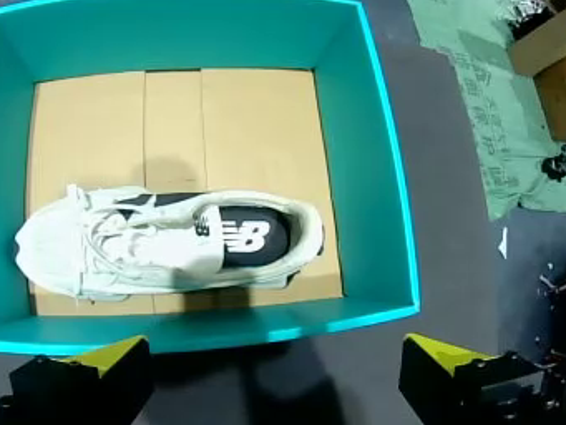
> The surface at column 294, row 130 or the surface at column 351, row 48, which one's closer?
The surface at column 351, row 48.
> The surface at column 78, row 206 or the surface at column 556, row 299, which one's closer?
The surface at column 78, row 206.
> The surface at column 259, row 369 or the surface at column 505, row 176, which one's closer?
The surface at column 259, row 369.
> Distance from camera to the surface at column 249, row 98: does it exceed 1000 millimeters? True or false?
False.
